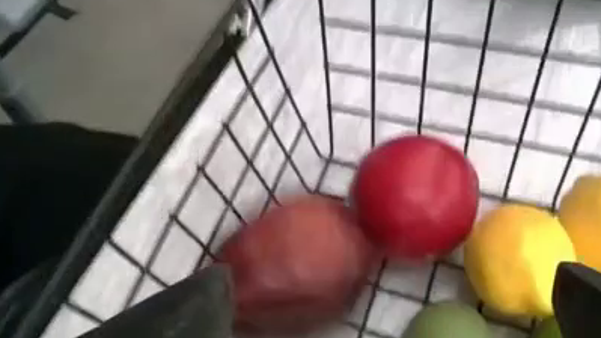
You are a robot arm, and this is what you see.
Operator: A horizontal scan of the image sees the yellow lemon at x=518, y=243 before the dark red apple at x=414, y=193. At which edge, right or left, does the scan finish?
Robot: left
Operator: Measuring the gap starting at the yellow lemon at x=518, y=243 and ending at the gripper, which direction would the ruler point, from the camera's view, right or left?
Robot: left
